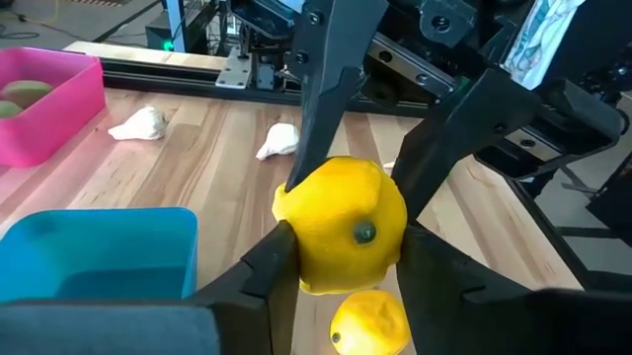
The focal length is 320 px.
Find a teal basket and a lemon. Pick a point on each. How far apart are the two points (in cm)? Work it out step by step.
Teal basket: at (82, 254), depth ~ 26.4 cm
Lemon: at (343, 208), depth ~ 9.5 cm
Difference in the image plane ~ 21.1 cm
Depth difference = 26.4 - 9.5 = 16.9 cm
Total distance = sqrt(difference in the image plane**2 + depth difference**2) = sqrt(21.1**2 + 16.9**2) = 27.0 cm
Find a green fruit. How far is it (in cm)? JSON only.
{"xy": [23, 92], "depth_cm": 41.1}
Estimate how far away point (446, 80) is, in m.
0.140
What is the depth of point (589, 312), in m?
0.037
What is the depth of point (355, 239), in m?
0.095
